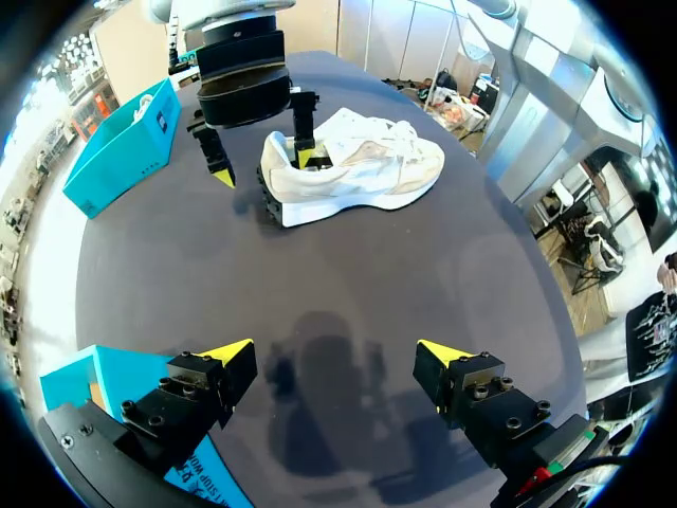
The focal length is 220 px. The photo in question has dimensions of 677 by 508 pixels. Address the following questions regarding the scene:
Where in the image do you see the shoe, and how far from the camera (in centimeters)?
(360, 168), 25.0 centimeters

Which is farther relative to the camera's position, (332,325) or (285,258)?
(285,258)

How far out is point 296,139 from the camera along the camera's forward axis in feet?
0.731

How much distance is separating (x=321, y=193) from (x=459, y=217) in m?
0.231

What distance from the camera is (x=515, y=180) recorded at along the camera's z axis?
1.786 feet

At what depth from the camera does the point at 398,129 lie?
0.264 metres

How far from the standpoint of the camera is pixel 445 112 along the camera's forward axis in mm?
1660

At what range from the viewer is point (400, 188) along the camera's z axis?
296 mm

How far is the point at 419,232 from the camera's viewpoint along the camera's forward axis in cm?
31.0

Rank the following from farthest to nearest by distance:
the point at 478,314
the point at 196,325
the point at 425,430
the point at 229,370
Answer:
the point at 478,314 > the point at 196,325 > the point at 425,430 > the point at 229,370

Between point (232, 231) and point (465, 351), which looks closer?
point (465, 351)

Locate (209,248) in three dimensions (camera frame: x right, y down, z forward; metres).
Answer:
(-0.183, -0.016, 0.287)

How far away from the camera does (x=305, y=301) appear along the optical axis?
26.4 centimetres

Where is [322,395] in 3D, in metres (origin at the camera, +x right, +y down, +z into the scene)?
(-0.017, 0.154, 0.220)

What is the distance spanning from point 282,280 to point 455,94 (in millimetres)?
2687

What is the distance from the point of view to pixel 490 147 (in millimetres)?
588

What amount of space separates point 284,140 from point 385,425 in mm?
361

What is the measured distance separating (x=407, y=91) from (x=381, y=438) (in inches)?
114.47
